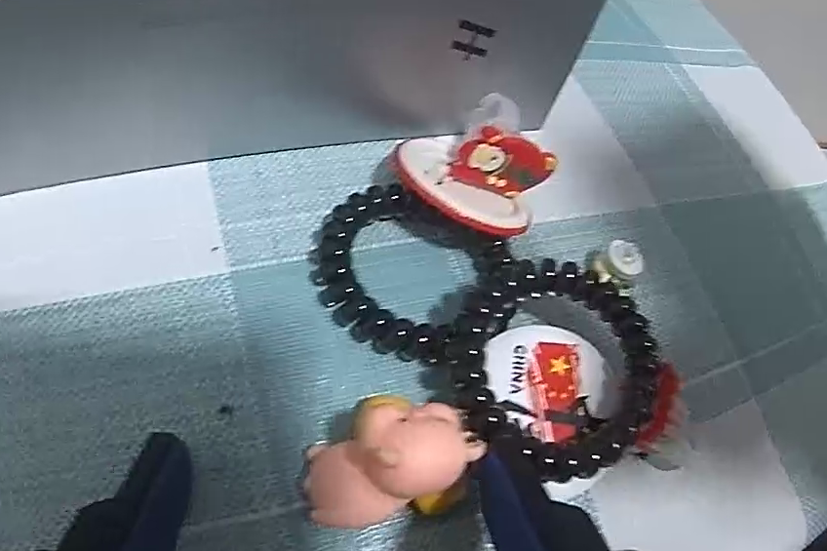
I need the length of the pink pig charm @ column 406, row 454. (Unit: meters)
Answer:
0.035 m
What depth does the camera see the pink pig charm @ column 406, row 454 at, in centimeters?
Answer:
10.8 cm
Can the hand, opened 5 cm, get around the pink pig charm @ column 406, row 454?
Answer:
yes
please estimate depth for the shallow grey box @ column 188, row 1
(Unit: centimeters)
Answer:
11.7 cm
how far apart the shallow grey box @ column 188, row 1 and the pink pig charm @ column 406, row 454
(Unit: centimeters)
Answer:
10.4 cm
